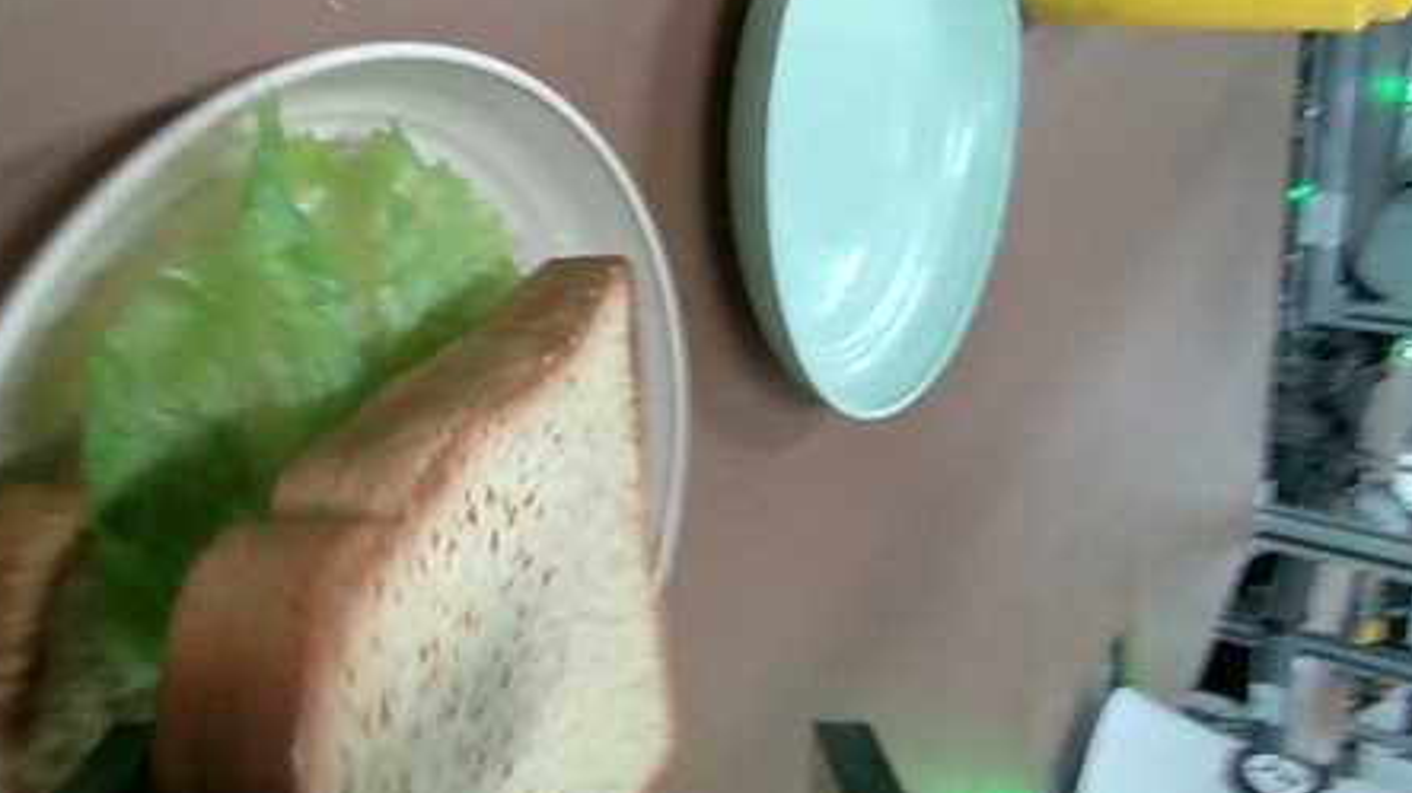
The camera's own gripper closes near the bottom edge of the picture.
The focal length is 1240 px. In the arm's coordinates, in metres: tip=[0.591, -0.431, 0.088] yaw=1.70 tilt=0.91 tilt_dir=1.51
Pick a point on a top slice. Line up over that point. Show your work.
Top slice: at (454, 711)
Spot straight below the gripper: (473, 749)
Offset right in the picture ≈ -0.003 m
Offset up in the picture ≈ 0.007 m
Picture right, in the arm's axes = (cos(yaw), sin(yaw)) = (cos(1.70), sin(1.70)) = (-0.129, 0.992)
Picture up, in the arm's axes = (-sin(yaw), cos(yaw)) = (-0.992, -0.129)
Move = offset right × picture right + offset up × picture up = -0.003 × (-0.129, 0.992) + 0.007 × (-0.992, -0.129) = (-0.007, -0.004) m
Goal = tip + move = (0.591, -0.431) + (-0.007, -0.004) = (0.584, -0.435) m
Distance to move = √((-0.007)² + (-0.004)²) = 0.008 m
Lined up already (within 0.02 m)? 0.008 < 0.02, so yes
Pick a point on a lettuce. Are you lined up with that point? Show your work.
Lettuce: at (272, 316)
Spot straight below the gripper: (473, 749)
Offset right in the picture ≈ 0.009 m, after correcting for the viewing angle (in raw pixels, the point is left of the landing spot)
Offset up in the picture ≈ 0.051 m
Picture right, in the arm's axes = (cos(yaw), sin(yaw)) = (cos(1.70), sin(1.70)) = (-0.129, 0.992)
Picture up, in the arm's axes = (-sin(yaw), cos(yaw)) = (-0.992, -0.129)
Move = offset right × picture right + offset up × picture up = 0.009 × (-0.129, 0.992) + 0.051 × (-0.992, -0.129) = (-0.052, 0.002) m
Goal = tip + move = (0.591, -0.431) + (-0.052, 0.002) = (0.539, -0.429) m
Distance to move = √((-0.052)² + 0.002²) = 0.052 m
Lined up (within 0.02 m)? 0.052 ≥ 0.02, so no
